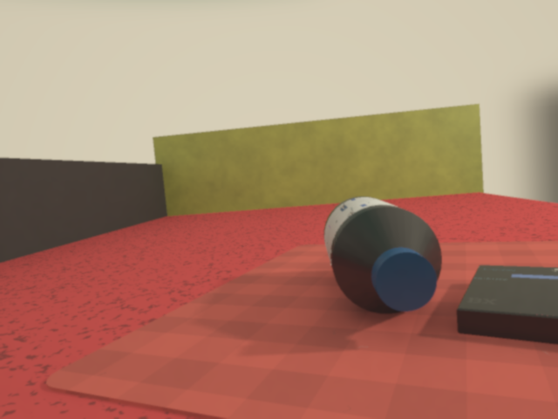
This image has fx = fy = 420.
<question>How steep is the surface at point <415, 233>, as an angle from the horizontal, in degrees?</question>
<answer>approximately 48 degrees</answer>
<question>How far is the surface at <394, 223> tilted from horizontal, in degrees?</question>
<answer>approximately 33 degrees</answer>
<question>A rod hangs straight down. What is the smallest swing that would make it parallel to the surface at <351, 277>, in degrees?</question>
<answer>approximately 9 degrees</answer>
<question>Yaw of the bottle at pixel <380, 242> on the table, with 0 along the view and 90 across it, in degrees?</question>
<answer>approximately 4 degrees</answer>
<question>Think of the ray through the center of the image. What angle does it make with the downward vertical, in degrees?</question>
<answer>approximately 85 degrees</answer>
